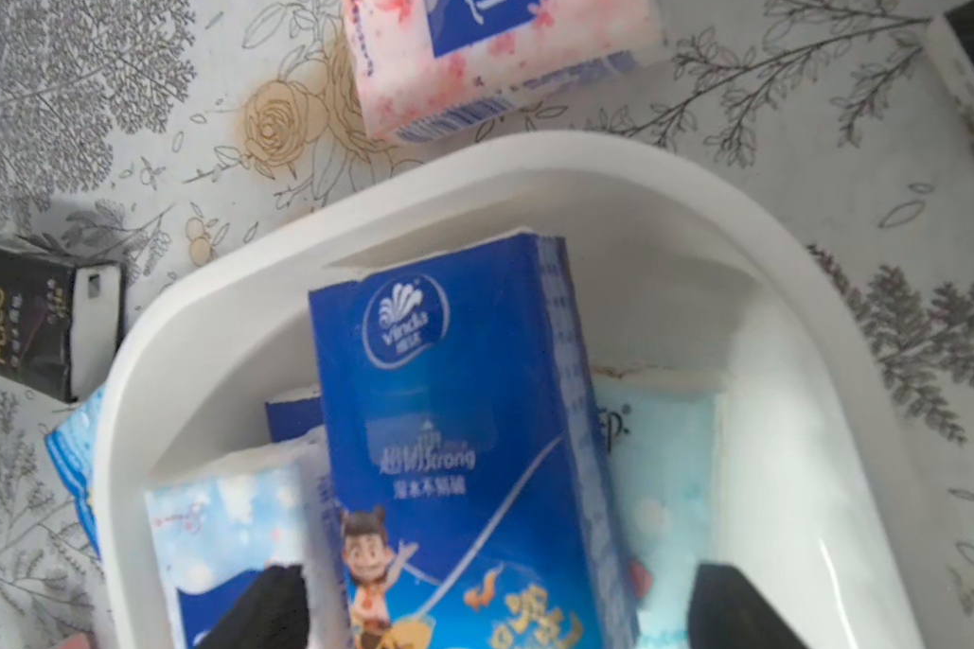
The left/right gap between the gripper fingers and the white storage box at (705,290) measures 5 cm to the right.
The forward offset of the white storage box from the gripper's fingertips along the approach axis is 7 cm.
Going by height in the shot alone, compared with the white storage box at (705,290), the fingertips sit lower.
